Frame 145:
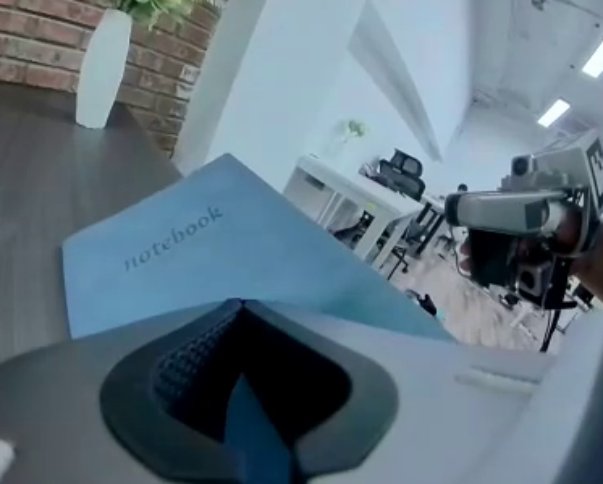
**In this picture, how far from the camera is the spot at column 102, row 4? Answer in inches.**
10.7

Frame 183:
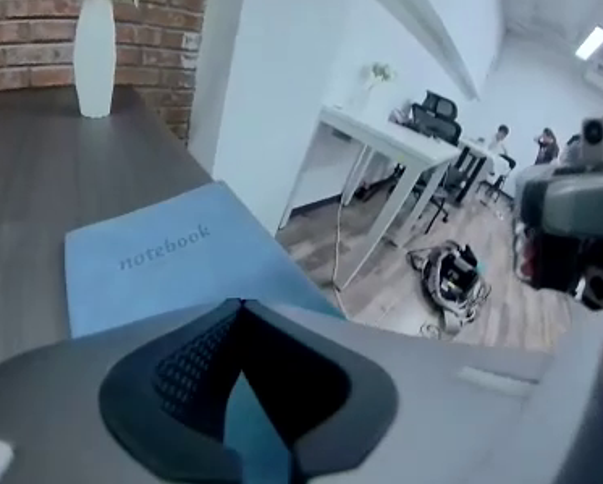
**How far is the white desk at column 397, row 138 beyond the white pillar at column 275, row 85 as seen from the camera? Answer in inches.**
11.5

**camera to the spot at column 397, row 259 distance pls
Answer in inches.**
67.9

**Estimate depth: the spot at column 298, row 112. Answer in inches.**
30.2

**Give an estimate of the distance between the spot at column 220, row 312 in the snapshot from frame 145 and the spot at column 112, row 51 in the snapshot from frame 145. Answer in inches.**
17.4

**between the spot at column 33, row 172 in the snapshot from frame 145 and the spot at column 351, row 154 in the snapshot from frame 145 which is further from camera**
spot at column 351, row 154 in the snapshot from frame 145

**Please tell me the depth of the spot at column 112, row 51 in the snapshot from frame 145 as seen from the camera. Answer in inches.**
9.3

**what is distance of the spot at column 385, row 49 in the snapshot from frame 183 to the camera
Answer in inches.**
46.1

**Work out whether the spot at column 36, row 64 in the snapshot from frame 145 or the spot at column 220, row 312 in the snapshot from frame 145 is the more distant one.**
spot at column 36, row 64 in the snapshot from frame 145

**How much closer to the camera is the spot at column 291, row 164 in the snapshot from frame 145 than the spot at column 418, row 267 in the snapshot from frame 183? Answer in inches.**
32.5

